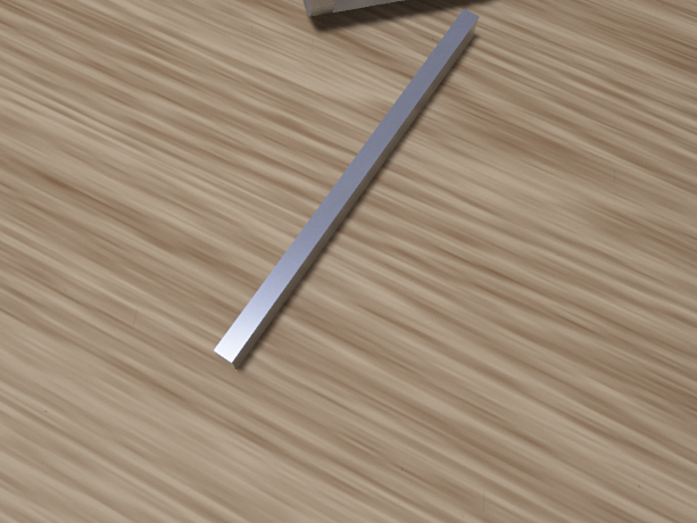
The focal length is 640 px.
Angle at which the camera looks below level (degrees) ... 69°
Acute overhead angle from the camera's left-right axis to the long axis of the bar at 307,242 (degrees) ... 58°
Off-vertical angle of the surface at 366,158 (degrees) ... 89°
